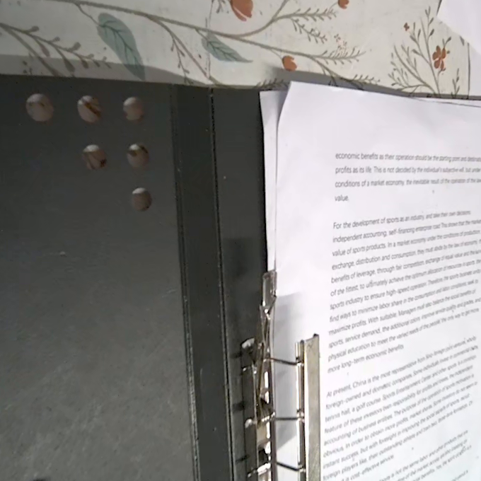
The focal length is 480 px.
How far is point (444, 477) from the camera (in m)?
0.330
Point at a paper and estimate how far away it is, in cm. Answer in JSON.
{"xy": [397, 172], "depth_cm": 25.9}
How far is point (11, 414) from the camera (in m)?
0.157
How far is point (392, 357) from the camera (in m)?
0.277
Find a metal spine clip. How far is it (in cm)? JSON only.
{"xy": [259, 390], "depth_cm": 21.8}
